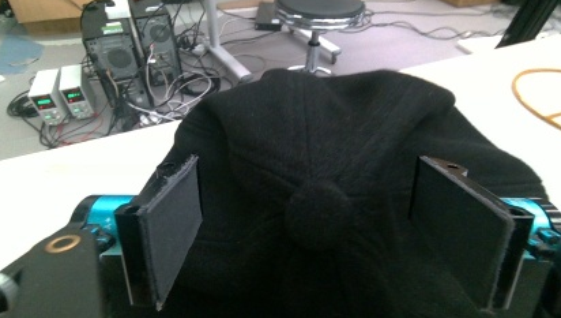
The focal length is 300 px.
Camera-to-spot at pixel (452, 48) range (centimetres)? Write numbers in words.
one hundred ninety centimetres
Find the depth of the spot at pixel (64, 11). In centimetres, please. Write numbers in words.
one hundred seventy-two centimetres
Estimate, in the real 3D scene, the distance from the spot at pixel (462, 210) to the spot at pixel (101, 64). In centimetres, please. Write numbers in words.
one hundred thirty-one centimetres
